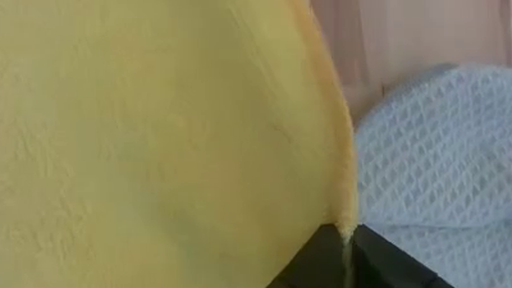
<question>Horizontally, is the gripper to the left or right of the soft yellow microfiber towel at x=119, y=115 in the frame? Format: JSON</question>
<answer>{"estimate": "right"}</answer>
<question>What's the vertical direction in the image for the gripper to retreat from the soft yellow microfiber towel at x=119, y=115? Format: JSON</question>
<answer>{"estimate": "down"}</answer>
